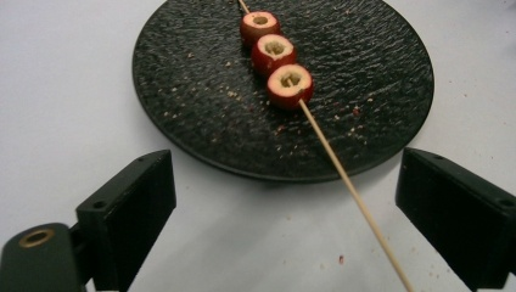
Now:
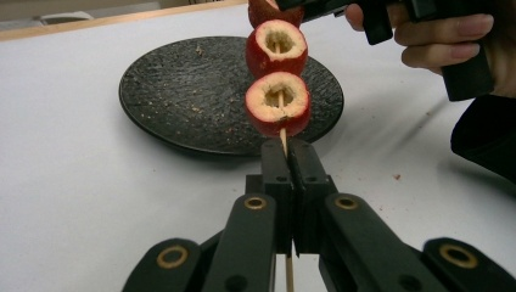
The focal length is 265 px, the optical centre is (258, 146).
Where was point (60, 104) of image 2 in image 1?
[64, 84]
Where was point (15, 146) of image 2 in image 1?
[20, 151]
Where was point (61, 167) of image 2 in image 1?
[76, 182]
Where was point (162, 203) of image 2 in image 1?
[200, 239]
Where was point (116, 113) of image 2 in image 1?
[132, 98]
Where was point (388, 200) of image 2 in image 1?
hidden
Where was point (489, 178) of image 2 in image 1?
out of view
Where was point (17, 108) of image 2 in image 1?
[15, 93]
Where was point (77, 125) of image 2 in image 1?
[87, 118]
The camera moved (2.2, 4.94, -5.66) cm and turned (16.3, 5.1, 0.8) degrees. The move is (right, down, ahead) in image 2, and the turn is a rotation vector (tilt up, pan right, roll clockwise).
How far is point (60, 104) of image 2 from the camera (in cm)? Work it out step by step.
Same point in image 1: (64, 84)
Lens distortion: small
With the camera's turn undone = (64, 84) rotated by (-16.3, -5.1, -0.8) degrees = (30, 162)
Shift in y = 162 - 104 = 58 px
Pixels from centre = 162 - 146 = 16 px
Depth = (focal length * move down - pixels from centre * move ahead) / shift = (265 * 4.94 - 16 * (-5.66)) / 58 = (1309.1 - (-90.56)) / 58 = 1399.66 / 58 = 24.1 cm
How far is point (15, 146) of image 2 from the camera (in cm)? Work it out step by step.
Same point in image 1: (20, 151)
Lens distortion: small
With the camera's turn undone = (20, 151) rotated by (-16.3, -5.1, -0.8) degrees = (-40, 237)
Shift in y = 237 - 146 = 91 px
Pixels from centre = 237 - 146 = 91 px
Depth = (focal length * move down - pixels from centre * move ahead) / shift = (265 * 4.94 - 91 * (-5.66)) / 91 = (1309.1 - (-515.06)) / 91 = 1824.16 / 91 = 20.0 cm
